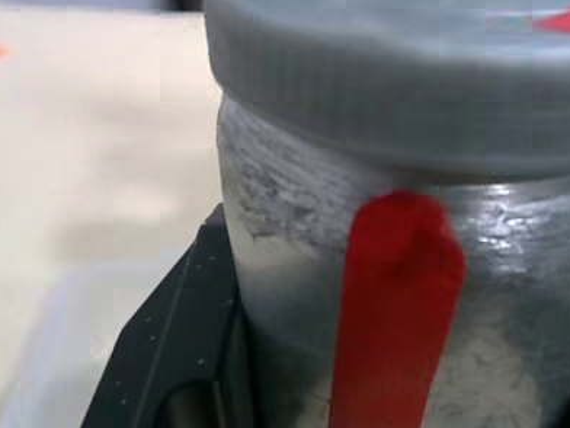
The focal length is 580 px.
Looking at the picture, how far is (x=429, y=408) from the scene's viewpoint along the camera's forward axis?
0.193 feet

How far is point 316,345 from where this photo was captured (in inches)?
2.34

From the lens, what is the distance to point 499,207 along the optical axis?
0.167 feet

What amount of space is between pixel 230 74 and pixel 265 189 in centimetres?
1.2

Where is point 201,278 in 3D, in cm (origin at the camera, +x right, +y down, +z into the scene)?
(-1.0, 0.8, 7.0)

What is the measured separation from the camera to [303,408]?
6.5 cm

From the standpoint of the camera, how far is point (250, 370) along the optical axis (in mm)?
71

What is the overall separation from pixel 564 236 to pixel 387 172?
0.018 m

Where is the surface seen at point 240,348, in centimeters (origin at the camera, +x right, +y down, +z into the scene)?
(-0.5, 1.5, 6.7)

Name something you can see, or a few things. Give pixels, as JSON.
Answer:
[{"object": "jar", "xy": [426, 302]}]

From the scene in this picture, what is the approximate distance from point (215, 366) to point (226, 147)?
23 millimetres

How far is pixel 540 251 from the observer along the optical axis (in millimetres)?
52

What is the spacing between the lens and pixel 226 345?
6.4cm

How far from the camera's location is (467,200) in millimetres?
51
